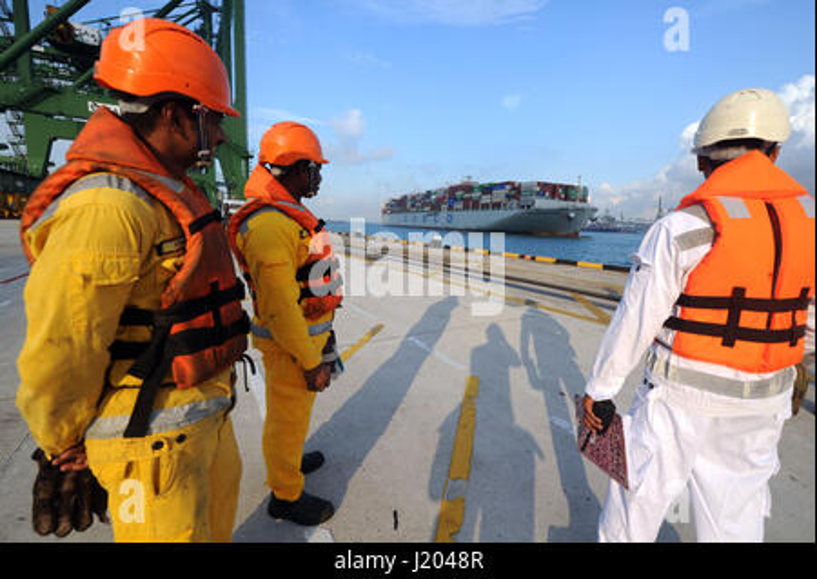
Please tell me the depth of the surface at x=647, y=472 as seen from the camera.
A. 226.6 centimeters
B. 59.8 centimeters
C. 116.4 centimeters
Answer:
C
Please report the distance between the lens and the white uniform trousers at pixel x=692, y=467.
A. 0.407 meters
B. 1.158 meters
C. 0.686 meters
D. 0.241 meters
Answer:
B
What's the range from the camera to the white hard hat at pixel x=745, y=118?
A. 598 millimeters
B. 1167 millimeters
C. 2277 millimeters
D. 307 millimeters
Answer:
B
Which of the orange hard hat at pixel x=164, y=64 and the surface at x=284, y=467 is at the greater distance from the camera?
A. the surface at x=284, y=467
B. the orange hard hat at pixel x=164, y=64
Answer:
A
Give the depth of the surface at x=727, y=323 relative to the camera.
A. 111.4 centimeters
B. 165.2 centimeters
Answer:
A
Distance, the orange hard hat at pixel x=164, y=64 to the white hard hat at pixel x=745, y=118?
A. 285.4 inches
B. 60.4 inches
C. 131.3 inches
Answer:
B
